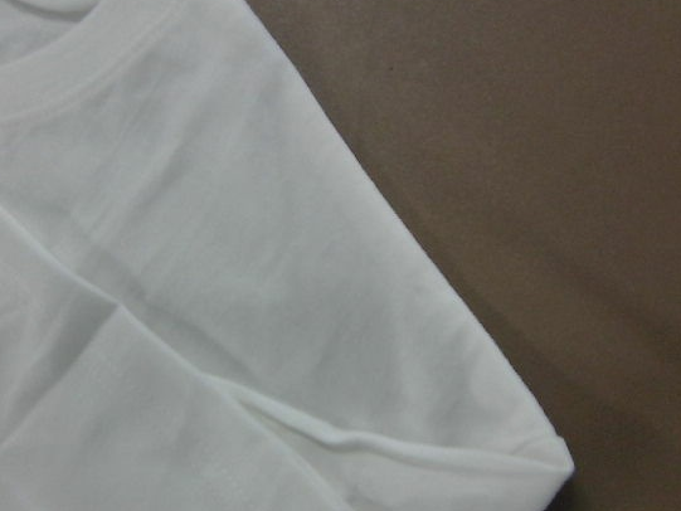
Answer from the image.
| distance from camera to point (451,130) | 17 centimeters |
| distance from camera to point (130,146) | 19 centimeters |
| distance from camera to point (270,258) | 17 centimeters |
| distance from camera to point (656,263) | 15 centimeters |
